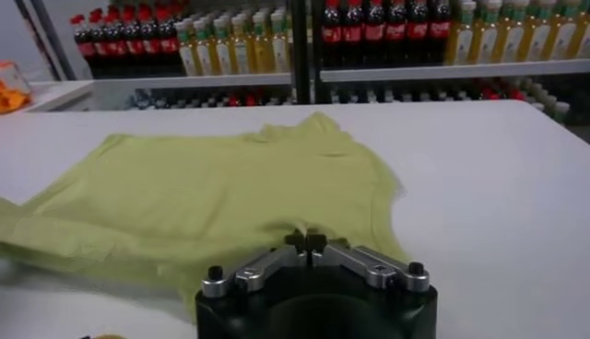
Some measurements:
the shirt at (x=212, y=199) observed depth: 420 millimeters
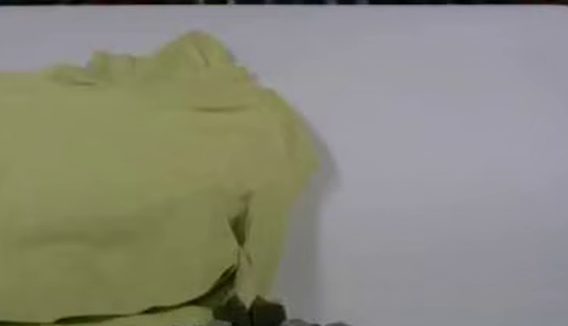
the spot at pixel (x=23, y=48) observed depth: 534 millimeters
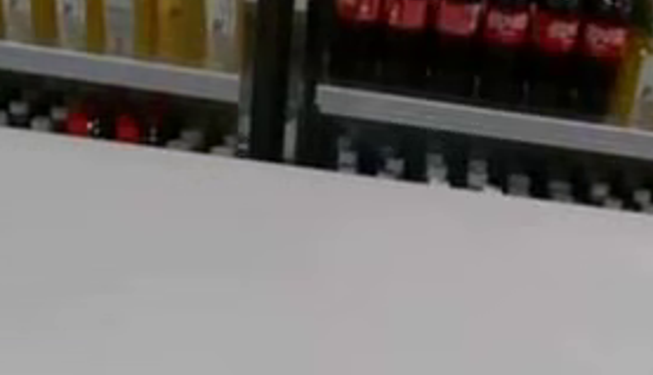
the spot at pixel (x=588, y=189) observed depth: 1333 millimeters
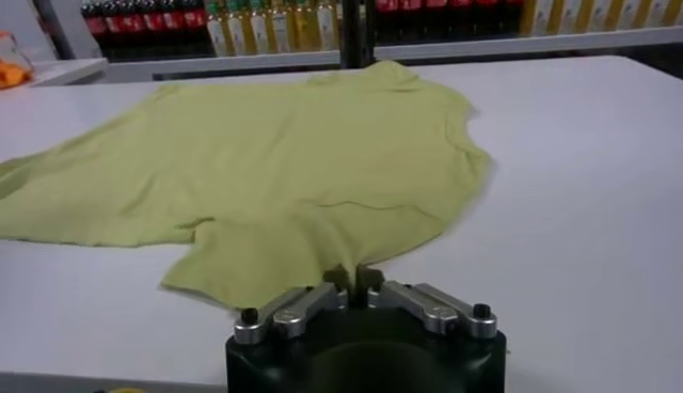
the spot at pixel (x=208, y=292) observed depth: 239 millimeters
